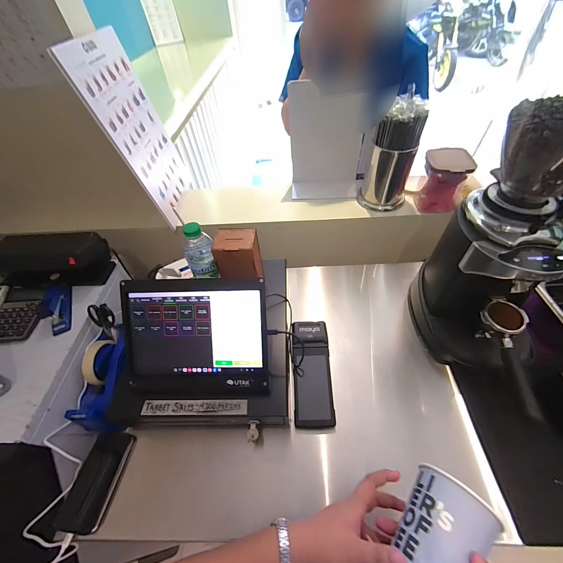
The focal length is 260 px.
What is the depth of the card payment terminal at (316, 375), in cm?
56.5
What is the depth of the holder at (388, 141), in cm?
70.9
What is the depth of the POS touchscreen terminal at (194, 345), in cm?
47.0
